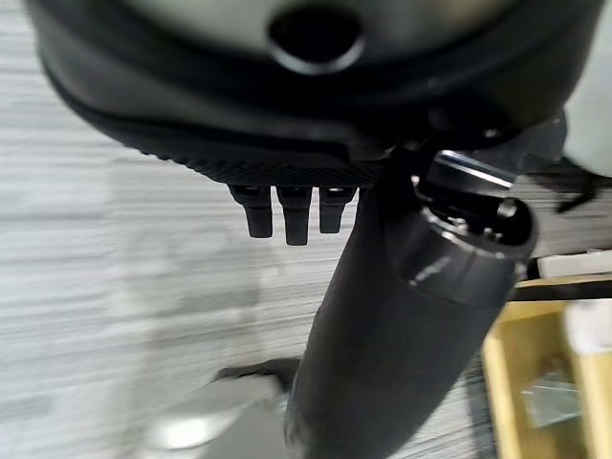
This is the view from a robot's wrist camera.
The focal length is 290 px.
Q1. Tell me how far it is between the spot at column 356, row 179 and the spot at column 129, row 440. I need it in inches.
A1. 24.1 in

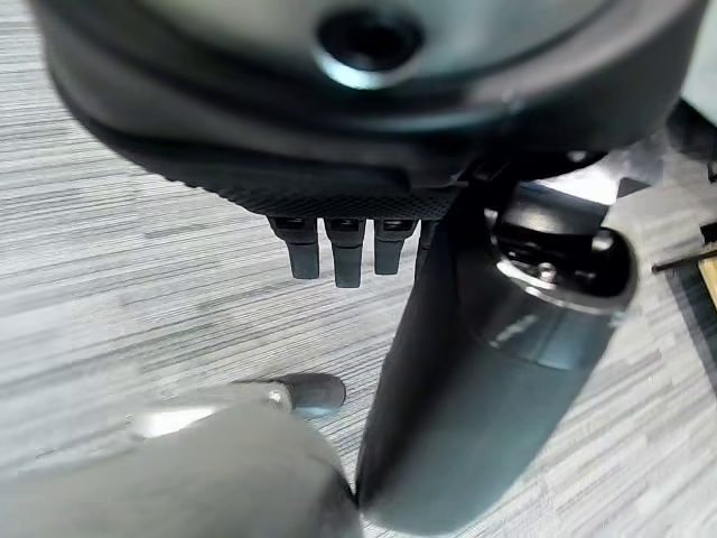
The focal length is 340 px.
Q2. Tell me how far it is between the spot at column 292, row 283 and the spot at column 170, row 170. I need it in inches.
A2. 20.7 in

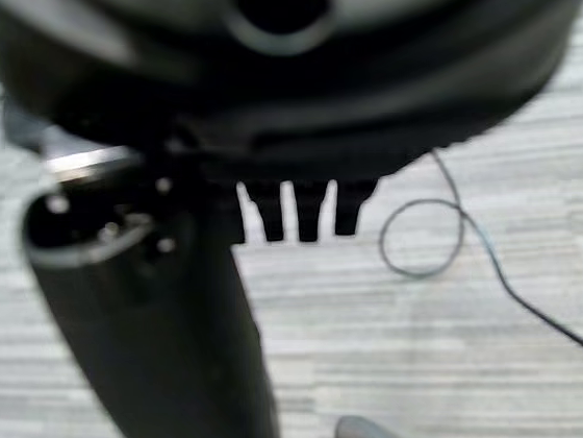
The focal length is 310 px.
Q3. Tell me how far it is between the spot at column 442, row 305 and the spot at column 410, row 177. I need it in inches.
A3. 10.8 in

